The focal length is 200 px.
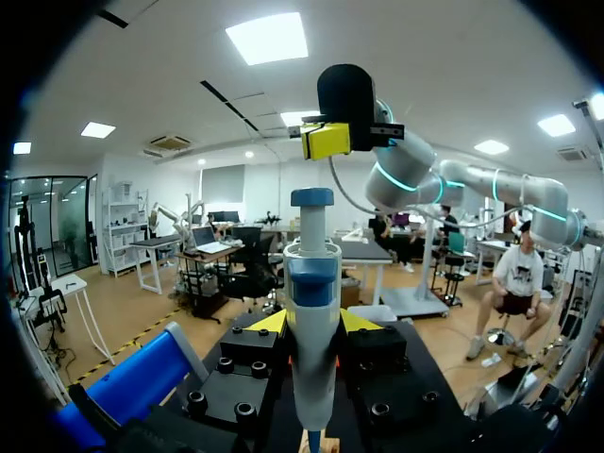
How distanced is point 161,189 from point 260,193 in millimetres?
2806

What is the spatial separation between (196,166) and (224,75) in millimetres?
4230

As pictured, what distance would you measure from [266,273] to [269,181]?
388.9 cm

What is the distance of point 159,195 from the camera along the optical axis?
4.001m

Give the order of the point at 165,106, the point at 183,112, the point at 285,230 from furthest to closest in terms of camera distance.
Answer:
the point at 285,230, the point at 183,112, the point at 165,106

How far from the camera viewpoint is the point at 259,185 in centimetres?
528.8

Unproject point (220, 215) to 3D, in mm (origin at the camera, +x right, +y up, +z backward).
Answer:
(-2642, 585, -5368)

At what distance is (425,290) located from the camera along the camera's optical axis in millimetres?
2195

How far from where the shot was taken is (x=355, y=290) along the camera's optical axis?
228.2 cm

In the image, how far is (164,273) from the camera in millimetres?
3114

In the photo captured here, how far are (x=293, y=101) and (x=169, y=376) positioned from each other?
284.3 centimetres

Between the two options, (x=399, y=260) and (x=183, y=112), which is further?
(x=399, y=260)

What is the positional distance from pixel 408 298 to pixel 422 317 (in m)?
0.355

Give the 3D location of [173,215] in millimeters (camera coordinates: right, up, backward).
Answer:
(-1849, 270, -2208)

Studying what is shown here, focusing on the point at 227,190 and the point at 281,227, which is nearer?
the point at 281,227

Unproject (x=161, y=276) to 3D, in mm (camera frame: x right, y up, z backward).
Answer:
(-2818, -756, -2950)

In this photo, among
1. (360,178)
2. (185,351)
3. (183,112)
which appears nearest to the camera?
(185,351)

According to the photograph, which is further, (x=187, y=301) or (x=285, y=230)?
(x=285, y=230)

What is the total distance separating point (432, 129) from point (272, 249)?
384.4cm

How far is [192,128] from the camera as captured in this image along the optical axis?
2.631 m

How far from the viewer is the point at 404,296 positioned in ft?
7.733

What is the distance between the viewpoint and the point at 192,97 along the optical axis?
1.701 meters

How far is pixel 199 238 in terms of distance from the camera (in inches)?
79.68
